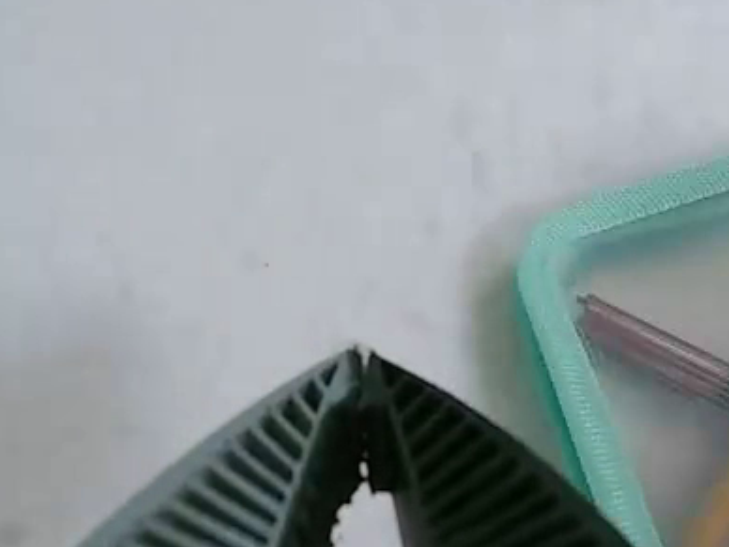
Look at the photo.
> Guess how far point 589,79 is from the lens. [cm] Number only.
24.7
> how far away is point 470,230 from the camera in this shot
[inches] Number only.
9.2
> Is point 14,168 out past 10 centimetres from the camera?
yes
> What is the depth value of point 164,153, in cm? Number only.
25.2
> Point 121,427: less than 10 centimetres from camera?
no
